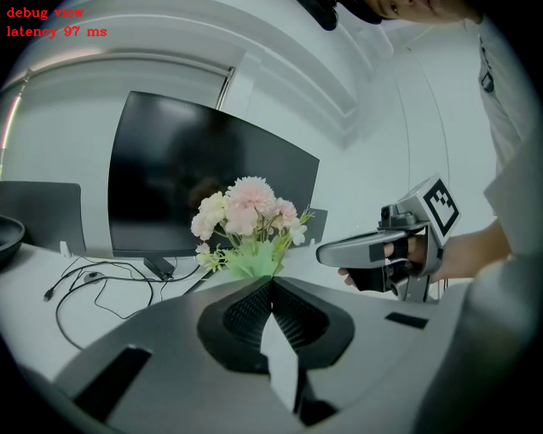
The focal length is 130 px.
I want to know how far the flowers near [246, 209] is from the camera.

The flowers near [246, 209] is at a depth of 6.0 inches.

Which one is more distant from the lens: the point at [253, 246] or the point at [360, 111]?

Of the point at [253, 246] and the point at [360, 111], the one sitting further away is the point at [360, 111].

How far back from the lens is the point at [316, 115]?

The point at [316, 115] lies at roughly 28.1 inches from the camera.

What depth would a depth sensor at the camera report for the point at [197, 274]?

The range from the camera to the point at [197, 274] is 13.8 inches.

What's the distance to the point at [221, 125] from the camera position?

Seen from the camera, the point at [221, 125] lies at a depth of 9.7 inches.

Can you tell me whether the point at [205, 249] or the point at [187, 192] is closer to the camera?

Between the point at [205, 249] and the point at [187, 192], the one more in the foreground is the point at [205, 249].

